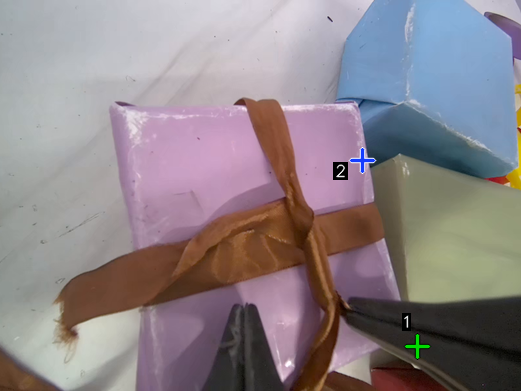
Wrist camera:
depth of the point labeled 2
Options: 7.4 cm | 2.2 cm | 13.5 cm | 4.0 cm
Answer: 13.5 cm
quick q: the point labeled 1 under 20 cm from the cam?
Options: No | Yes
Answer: Yes
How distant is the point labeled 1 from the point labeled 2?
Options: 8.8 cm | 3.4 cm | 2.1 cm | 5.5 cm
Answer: 8.8 cm
